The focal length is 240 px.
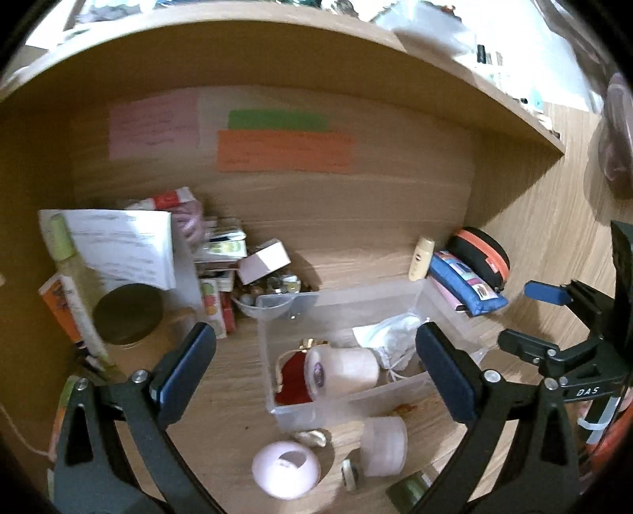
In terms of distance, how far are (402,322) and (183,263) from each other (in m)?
0.267

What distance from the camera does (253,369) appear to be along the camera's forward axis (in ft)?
0.914

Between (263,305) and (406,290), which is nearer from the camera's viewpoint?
(263,305)

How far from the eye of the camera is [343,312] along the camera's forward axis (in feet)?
1.138

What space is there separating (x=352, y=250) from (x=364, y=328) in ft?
0.505

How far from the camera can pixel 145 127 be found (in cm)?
24.2

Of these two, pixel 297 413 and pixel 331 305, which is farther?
pixel 331 305

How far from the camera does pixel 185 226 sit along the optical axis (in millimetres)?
248

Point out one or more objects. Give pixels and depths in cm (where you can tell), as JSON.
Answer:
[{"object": "white drawstring bag", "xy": [392, 340], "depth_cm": 27.6}, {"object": "clear plastic bin", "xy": [340, 301]}, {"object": "frosted jar", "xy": [385, 445], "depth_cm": 14.9}, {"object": "red pouch", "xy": [293, 380], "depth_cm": 25.3}, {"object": "box", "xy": [263, 263], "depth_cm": 32.3}, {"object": "pink round container", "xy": [286, 469]}]

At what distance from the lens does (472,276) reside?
39.5 cm

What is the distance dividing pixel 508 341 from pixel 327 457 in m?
0.199

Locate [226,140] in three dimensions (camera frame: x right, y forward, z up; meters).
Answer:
(-0.125, 0.295, 0.161)

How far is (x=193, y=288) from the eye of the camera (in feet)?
0.806

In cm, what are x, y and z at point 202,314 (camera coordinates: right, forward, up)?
(-13.9, 26.9, -7.2)

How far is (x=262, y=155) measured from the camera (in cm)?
32.2

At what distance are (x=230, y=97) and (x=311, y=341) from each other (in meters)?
0.342

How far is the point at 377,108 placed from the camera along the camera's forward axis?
0.332 meters

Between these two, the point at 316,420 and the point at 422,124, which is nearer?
the point at 316,420
